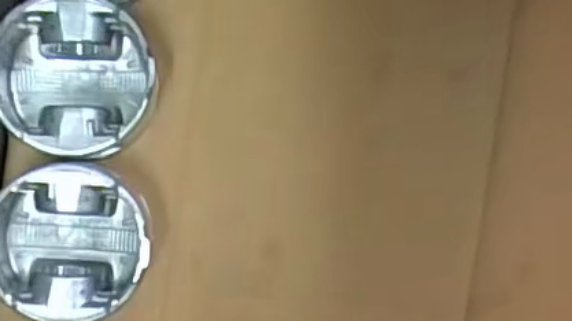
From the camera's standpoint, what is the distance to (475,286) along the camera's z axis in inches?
23.84

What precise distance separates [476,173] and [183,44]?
0.800 ft

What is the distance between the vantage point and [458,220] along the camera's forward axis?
0.605 meters

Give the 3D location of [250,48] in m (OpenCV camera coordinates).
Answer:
(-0.027, -0.083, 0.584)

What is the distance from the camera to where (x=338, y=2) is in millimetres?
609

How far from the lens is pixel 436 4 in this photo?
616 millimetres

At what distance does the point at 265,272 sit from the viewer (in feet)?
1.921

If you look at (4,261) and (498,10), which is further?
(498,10)

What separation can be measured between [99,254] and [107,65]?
0.422ft

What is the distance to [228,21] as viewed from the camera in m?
0.576

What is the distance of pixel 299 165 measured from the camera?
596 millimetres

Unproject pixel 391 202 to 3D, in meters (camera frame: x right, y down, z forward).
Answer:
(0.081, 0.032, 0.606)

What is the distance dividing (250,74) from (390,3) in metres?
0.126

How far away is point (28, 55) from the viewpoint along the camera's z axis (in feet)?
1.688

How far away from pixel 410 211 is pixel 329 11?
0.544 ft

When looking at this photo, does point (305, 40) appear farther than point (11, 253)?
Yes

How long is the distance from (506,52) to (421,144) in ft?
0.314

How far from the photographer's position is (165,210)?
568 millimetres

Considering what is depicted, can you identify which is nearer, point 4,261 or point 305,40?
point 4,261

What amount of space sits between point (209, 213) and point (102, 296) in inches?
4.62

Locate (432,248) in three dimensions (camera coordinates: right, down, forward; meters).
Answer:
(0.113, 0.068, 0.602)
